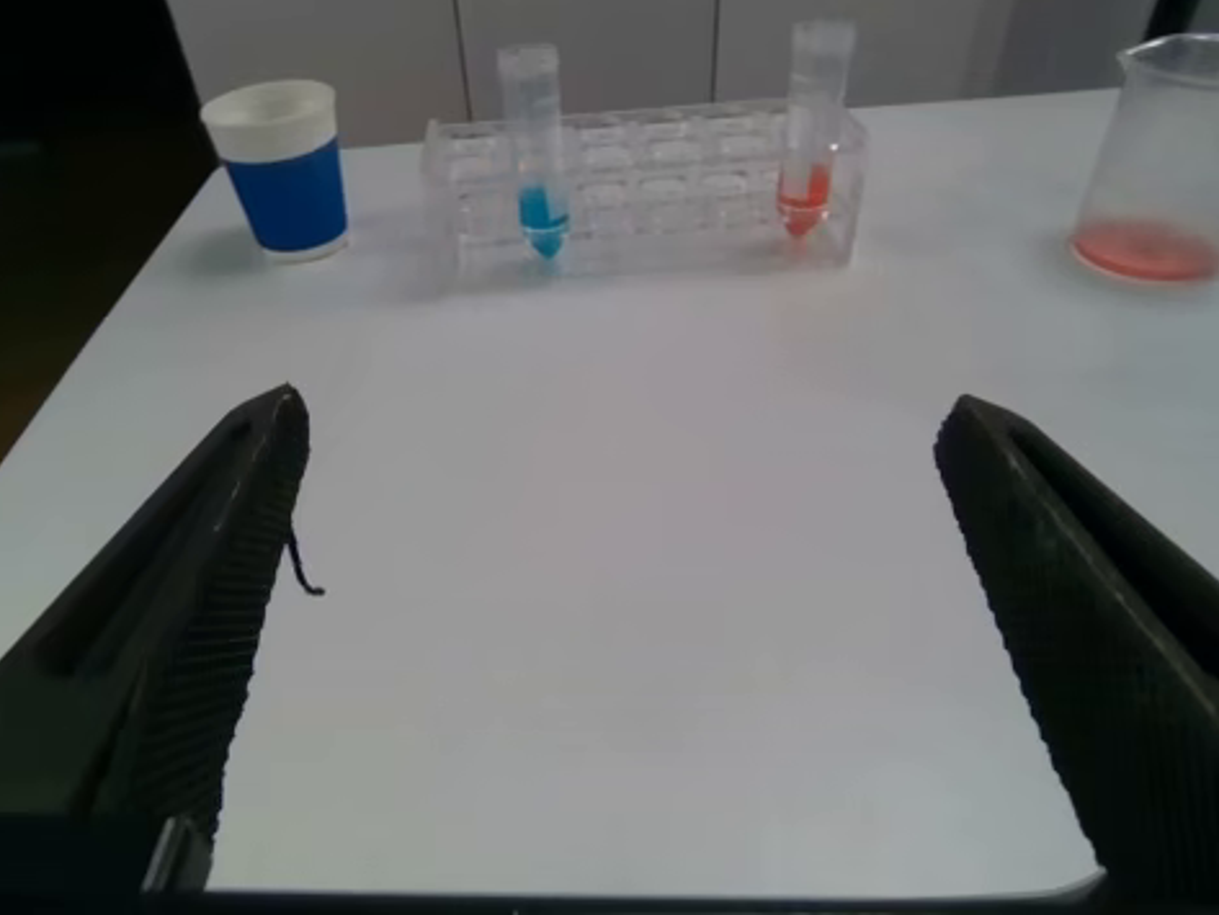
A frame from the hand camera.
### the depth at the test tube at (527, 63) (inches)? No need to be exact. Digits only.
17

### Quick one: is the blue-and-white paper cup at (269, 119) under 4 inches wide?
yep

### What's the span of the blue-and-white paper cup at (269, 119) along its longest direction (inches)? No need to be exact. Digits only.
4

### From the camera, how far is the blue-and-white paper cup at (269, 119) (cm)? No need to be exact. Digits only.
51

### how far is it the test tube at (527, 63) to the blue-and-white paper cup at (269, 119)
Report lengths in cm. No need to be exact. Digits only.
18

